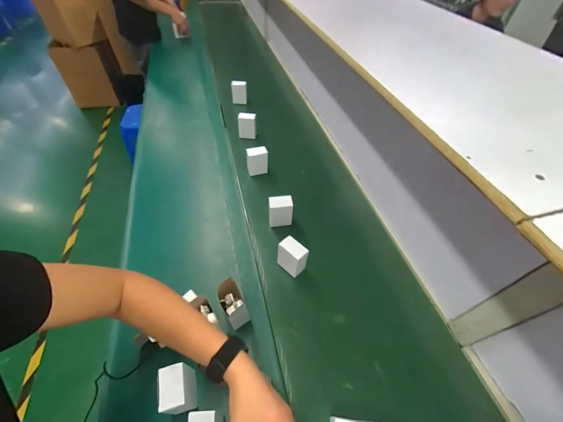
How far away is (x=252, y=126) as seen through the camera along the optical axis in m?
1.046

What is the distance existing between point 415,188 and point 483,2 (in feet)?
3.808

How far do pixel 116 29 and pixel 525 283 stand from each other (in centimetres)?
275.1

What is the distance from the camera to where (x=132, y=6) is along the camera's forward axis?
1.762 m

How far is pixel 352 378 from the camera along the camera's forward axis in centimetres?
54.5

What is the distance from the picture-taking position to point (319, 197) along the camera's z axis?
1.046m

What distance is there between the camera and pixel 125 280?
0.343 meters

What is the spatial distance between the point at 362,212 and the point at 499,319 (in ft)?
1.839

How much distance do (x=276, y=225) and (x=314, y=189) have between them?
0.330 metres

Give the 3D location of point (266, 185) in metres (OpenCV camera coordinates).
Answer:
(-0.063, -0.105, 1.072)

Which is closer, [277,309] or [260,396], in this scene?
[260,396]

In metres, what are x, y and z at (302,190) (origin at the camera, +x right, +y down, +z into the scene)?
(0.086, -0.086, 1.066)

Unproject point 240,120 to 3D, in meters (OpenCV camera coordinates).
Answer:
(-0.166, -0.363, 1.050)

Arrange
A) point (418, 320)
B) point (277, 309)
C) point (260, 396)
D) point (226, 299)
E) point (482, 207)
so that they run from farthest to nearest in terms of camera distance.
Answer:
1. point (482, 207)
2. point (418, 320)
3. point (277, 309)
4. point (226, 299)
5. point (260, 396)

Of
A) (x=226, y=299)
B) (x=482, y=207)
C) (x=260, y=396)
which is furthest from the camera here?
(x=482, y=207)

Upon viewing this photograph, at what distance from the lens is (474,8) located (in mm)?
1516

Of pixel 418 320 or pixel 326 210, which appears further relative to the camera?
pixel 326 210

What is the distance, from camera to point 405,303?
0.729 m

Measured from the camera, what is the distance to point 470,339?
0.567m

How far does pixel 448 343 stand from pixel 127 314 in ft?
2.342

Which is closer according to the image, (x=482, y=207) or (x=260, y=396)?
(x=260, y=396)

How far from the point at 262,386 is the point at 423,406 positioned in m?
0.539

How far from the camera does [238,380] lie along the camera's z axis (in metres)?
0.313
